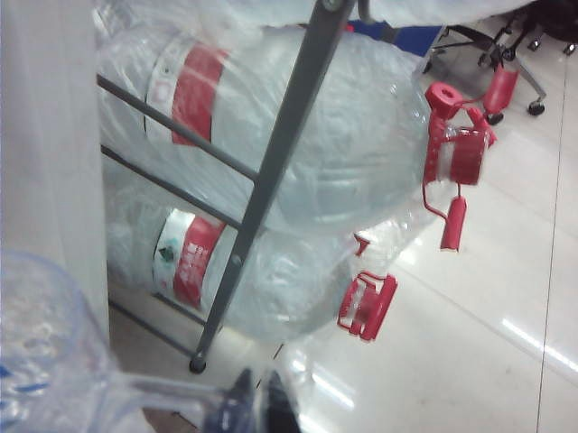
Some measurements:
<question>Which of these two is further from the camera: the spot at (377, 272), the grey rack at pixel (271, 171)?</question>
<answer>The spot at (377, 272).</answer>
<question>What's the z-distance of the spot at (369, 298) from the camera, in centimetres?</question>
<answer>66.5 centimetres.</answer>
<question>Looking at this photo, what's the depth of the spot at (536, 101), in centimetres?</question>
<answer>185.7 centimetres.</answer>
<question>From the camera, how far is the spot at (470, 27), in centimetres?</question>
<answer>197.0 centimetres.</answer>
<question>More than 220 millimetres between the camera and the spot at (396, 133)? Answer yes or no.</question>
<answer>Yes.</answer>
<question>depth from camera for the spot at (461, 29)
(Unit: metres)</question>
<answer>1.942 metres.</answer>
